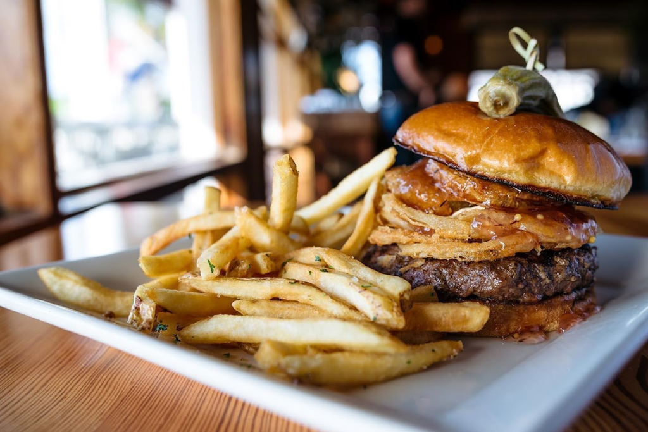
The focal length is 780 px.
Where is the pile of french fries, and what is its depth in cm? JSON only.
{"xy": [285, 288], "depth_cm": 33.3}
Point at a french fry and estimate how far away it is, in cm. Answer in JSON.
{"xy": [293, 332], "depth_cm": 30.6}
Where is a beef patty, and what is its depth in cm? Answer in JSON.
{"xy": [494, 273], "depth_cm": 36.2}
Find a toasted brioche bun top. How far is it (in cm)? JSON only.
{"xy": [520, 152], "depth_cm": 35.4}
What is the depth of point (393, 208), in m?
0.39
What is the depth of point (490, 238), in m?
0.36
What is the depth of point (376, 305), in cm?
30.2
